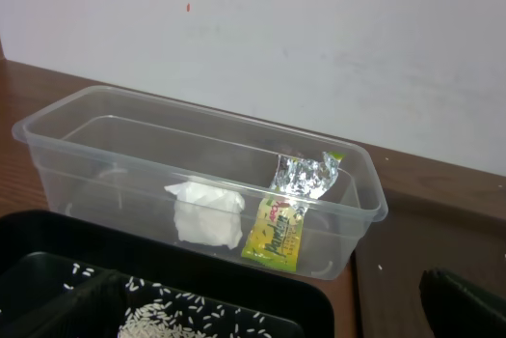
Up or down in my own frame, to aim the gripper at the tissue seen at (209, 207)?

Down.

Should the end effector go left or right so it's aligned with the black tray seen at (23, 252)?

Left.

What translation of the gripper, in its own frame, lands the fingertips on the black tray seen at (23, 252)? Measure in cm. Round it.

Left by 21 centimetres, then down by 10 centimetres, then forward by 13 centimetres.

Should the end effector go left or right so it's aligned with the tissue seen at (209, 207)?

Left.

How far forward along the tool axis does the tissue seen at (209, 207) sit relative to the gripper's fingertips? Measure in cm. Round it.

16 centimetres.

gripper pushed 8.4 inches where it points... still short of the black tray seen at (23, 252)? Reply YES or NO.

NO.

